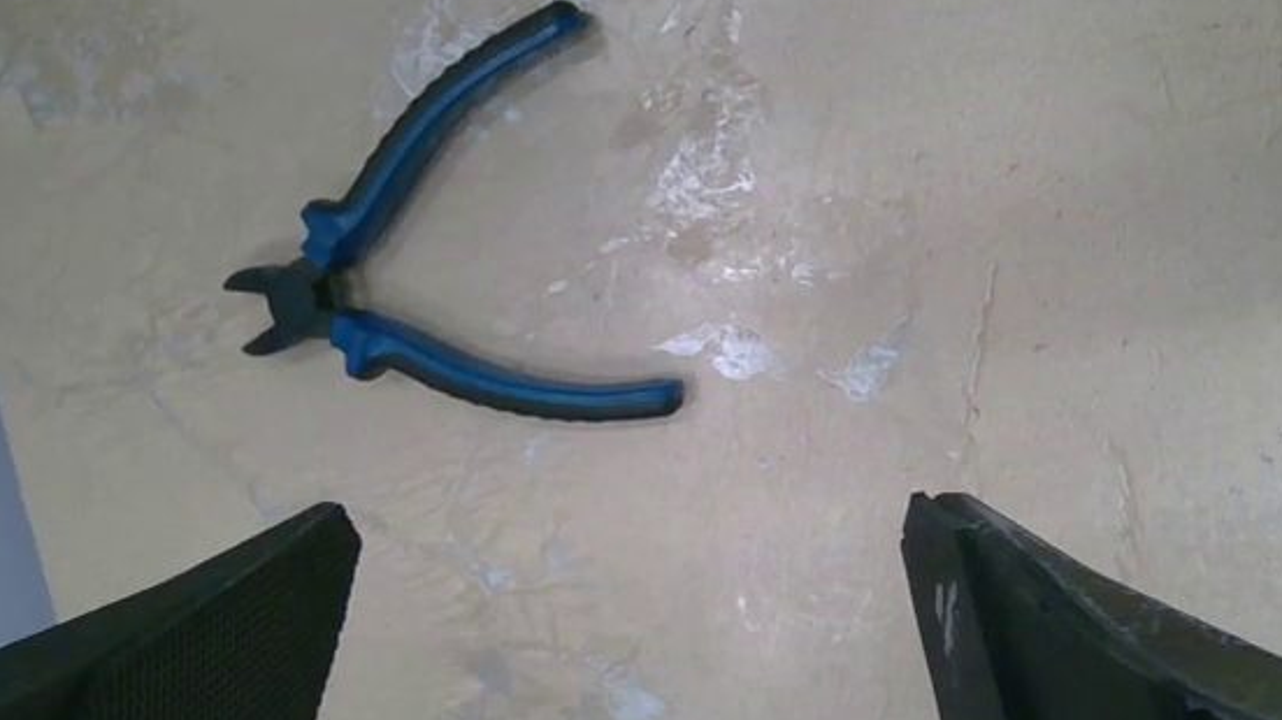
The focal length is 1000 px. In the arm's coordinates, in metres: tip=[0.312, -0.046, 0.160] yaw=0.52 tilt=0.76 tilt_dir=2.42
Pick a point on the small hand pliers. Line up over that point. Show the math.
Small hand pliers: at (384, 344)
Going straight down, the gripper lands at: (813, 365)
Offset right in the image ≈ -0.129 m
Offset up in the image ≈ 0.002 m
Image right, in the arm's axes = (cos(yaw), sin(yaw)) = (cos(0.52), sin(0.52)) = (0.868, 0.497)
Image up, in the arm's axes = (-sin(yaw), cos(yaw)) = (-0.497, 0.868)
Move = offset right * image right + offset up * image up = -0.129 * (0.868, 0.497) + 0.002 * (-0.497, 0.868) = (-0.113, -0.062) m
Goal = tip + move = (0.312, -0.046) + (-0.113, -0.062) = (0.199, -0.108) m
Length of the move = sqrt((-0.113)^2 + (-0.062)^2) = 0.129 m
Lined up before moving (within 0.02 m)? 0.129 >= 0.02, so no
